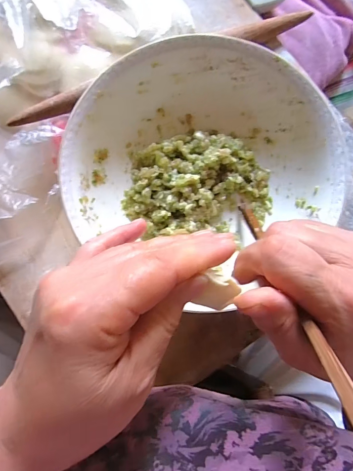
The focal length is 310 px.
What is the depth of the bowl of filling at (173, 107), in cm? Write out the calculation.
Edges: (61, 142), (344, 142)
Real size ≈ 25.3 cm
Size in pixels = 344 - 61 = 283 px
Depth = focal length × real size / size in pixels = 310 × 25.3 / 283 = 27.7 cm
